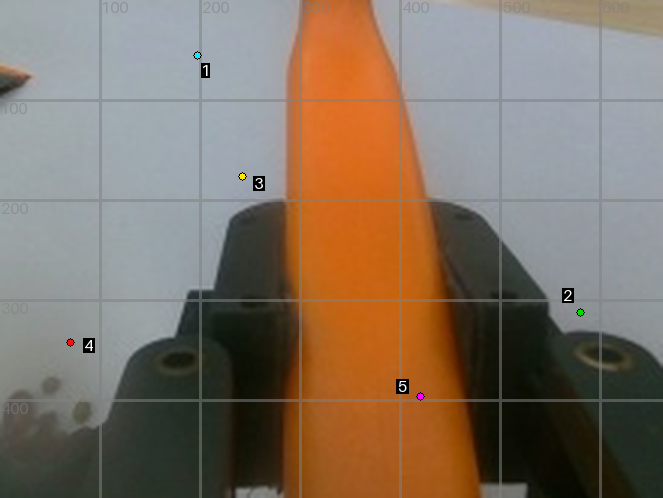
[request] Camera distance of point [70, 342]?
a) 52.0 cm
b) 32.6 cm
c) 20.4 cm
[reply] c
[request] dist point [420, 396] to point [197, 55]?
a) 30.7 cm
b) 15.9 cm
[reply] a
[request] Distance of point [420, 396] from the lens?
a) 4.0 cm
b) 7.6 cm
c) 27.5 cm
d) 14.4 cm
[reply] b
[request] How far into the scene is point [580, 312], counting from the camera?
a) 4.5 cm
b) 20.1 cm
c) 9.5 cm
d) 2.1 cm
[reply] b
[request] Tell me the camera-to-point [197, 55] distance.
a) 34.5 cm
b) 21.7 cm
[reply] a
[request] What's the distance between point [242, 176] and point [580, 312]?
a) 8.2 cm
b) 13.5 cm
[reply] b
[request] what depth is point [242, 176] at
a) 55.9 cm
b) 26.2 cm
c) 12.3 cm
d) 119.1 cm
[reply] b
